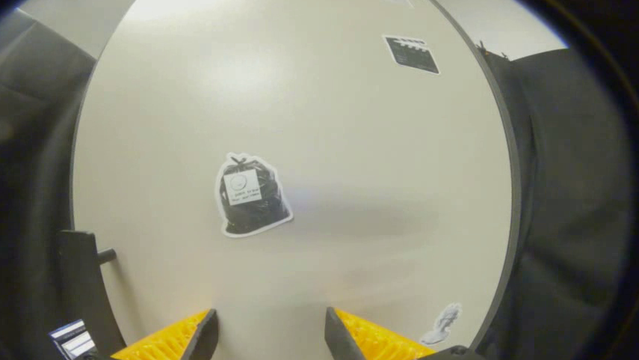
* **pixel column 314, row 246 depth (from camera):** 132mm
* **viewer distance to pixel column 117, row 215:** 111mm
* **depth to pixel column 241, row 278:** 121mm
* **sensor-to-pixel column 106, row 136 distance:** 116mm
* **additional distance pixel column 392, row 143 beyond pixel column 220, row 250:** 29mm
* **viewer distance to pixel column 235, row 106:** 134mm
